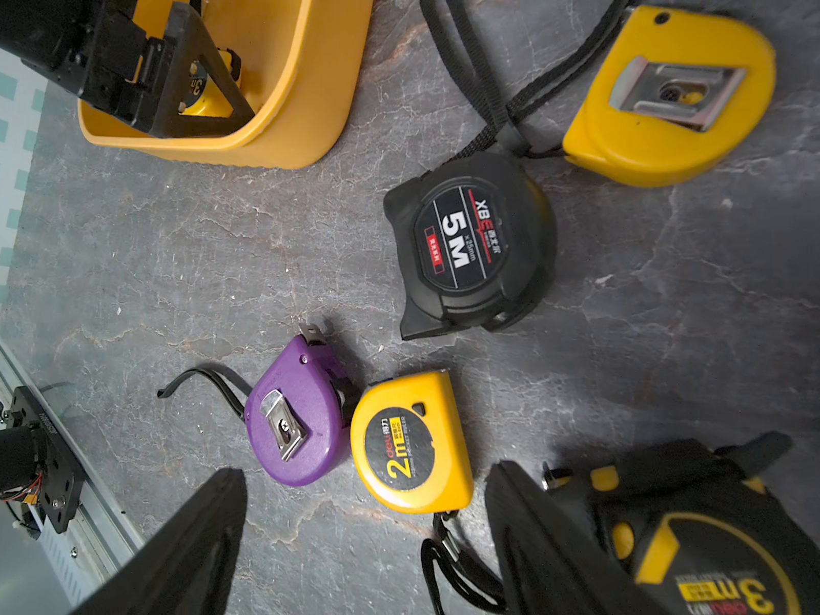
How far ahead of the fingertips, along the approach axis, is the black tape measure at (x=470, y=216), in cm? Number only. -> 7.7
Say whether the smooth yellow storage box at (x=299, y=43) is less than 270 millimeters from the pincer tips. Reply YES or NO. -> YES
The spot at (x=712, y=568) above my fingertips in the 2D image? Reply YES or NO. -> NO
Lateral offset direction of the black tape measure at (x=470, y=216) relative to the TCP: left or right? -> right
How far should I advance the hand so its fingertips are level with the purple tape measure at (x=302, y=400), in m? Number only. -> 0.086
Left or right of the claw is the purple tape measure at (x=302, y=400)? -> left
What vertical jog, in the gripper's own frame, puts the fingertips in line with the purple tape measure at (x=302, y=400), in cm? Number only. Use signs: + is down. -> 4.6
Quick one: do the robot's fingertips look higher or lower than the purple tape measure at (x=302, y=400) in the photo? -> lower
